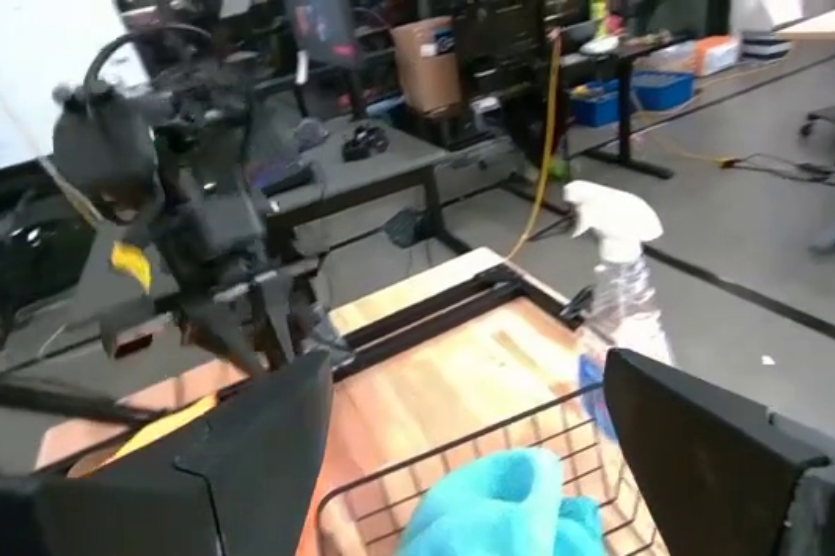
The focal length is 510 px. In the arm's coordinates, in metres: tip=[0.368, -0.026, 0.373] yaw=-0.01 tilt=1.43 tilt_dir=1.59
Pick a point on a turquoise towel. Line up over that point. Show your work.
Turquoise towel: at (496, 517)
Going straight down, the gripper lands: below the image
Error right in the image ≈ -0.015 m
Error up in the image ≈ 0.151 m
Image right, in the arm's axes = (cos(yaw), sin(yaw)) = (cos(-0.01), sin(-0.01)) = (1.000, -0.010)
Image up, in the arm's axes = (-sin(yaw), cos(yaw)) = (0.010, 1.000)
Move = error right × image right + error up × image up = -0.015 × (1.000, -0.010) + 0.151 × (0.010, 1.000) = (-0.013, 0.151) m
Goal = tip + move = (0.368, -0.026) + (-0.013, 0.151) = (0.355, 0.125) m
Distance to move = √((-0.013)² + 0.151²) = 0.152 m
Already lined up (within 0.02 m)? 0.152 ≥ 0.02, so no
